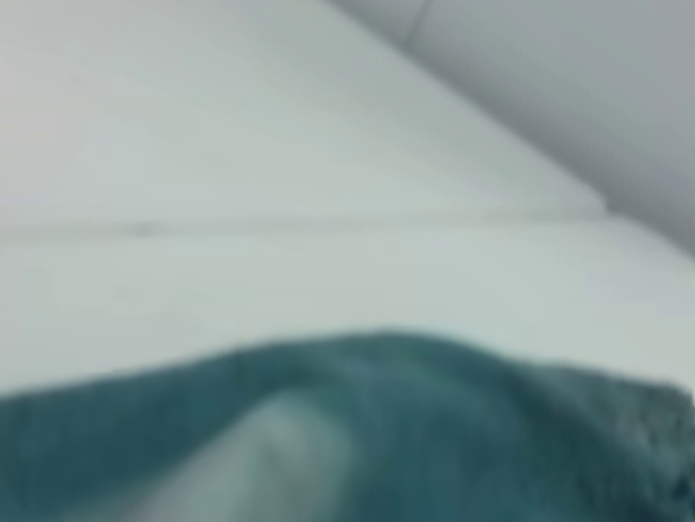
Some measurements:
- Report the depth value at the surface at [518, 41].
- Roughly 104.8 cm from the viewpoint.
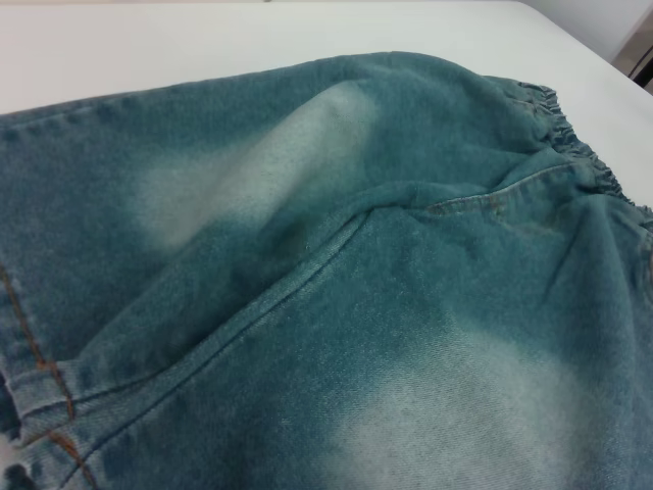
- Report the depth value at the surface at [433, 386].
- Roughly 29.2 cm from the viewpoint.
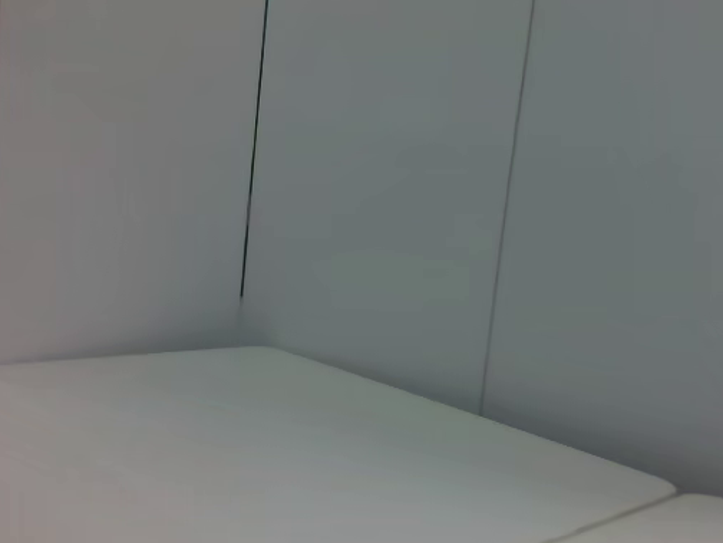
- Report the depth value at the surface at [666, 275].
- Roughly 83.9 cm from the viewpoint.
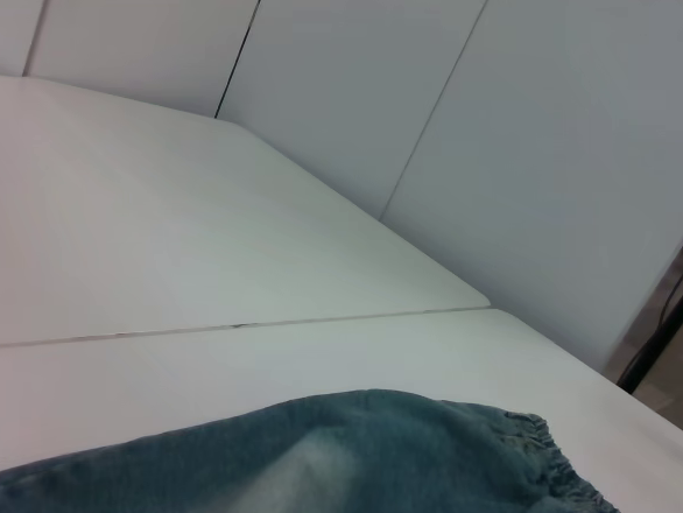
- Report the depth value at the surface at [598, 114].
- Roughly 92.1 cm from the viewpoint.
